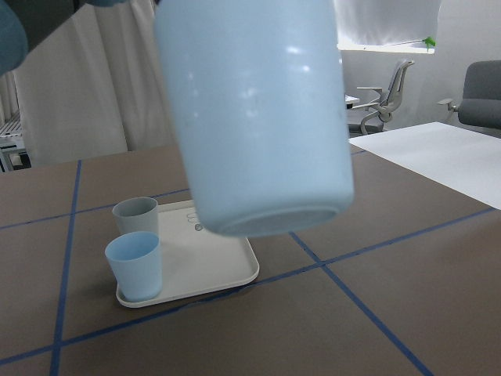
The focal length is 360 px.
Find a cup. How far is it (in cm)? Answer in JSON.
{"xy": [138, 270], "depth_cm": 50.5}
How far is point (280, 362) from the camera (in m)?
0.429
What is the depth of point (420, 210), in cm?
72.9
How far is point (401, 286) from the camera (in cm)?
53.4
